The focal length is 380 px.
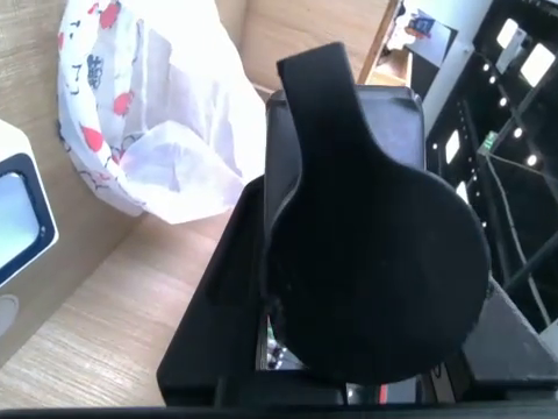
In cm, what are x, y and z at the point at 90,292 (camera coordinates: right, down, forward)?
(-24.9, 11.0, 51.4)

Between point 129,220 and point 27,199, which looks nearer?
point 27,199

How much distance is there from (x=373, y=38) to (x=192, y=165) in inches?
16.05

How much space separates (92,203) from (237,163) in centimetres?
19.3

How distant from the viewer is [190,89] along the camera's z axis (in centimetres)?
53.0

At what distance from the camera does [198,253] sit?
612mm

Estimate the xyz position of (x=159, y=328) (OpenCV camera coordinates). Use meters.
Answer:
(-0.155, 0.156, 0.504)

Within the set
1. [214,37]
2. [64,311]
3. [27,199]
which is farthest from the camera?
[64,311]

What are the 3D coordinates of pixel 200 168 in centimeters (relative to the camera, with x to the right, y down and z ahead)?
(-11.7, -6.2, 57.7)

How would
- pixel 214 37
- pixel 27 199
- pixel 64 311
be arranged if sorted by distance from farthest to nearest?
1. pixel 64 311
2. pixel 214 37
3. pixel 27 199

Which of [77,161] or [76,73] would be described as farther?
[77,161]

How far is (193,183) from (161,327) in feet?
0.68

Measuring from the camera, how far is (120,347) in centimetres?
47.4

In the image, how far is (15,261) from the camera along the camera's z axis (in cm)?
29.1

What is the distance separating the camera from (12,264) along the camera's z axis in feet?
0.95

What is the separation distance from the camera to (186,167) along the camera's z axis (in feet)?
1.89

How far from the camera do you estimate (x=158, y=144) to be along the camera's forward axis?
553 mm

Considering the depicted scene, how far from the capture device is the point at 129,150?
1.687ft

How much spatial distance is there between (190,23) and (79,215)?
0.871 ft

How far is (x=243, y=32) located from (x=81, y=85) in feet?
1.57

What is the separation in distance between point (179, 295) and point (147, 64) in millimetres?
311

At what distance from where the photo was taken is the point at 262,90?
764 millimetres

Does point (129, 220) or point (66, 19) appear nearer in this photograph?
point (66, 19)
